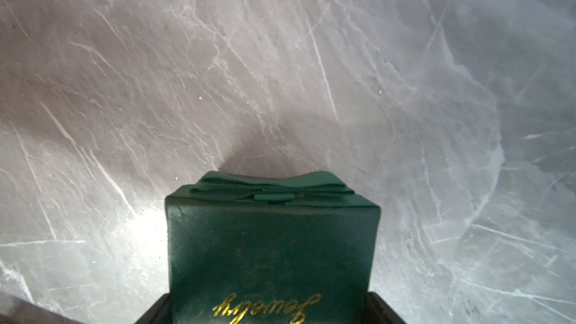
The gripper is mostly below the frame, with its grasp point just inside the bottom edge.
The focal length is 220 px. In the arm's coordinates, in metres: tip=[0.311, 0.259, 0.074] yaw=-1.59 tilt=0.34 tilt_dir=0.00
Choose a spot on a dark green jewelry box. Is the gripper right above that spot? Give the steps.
Dark green jewelry box: at (273, 242)
Spot straight below the gripper: (271, 305)
Gap right in the image ~ 0.000 m
Gap up in the image ~ 0.028 m
Image right, in the arm's axes = (cos(yaw), sin(yaw)) = (cos(-1.59), sin(-1.59)) = (-0.019, -1.000)
Image up, in the arm's axes = (-sin(yaw), cos(yaw)) = (1.000, -0.019)
Move = gap right * image right + gap up * image up = 0.000 * (-0.019, -1.000) + 0.028 * (1.000, -0.019) = (0.028, -0.001) m
Goal = tip + move = (0.311, 0.259) + (0.028, -0.001) = (0.339, 0.258) m
Distance to move = sqrt(0.028**2 + (-0.001)**2) = 0.028 m
Lined up (within 0.02 m)? 0.028 >= 0.02, so no
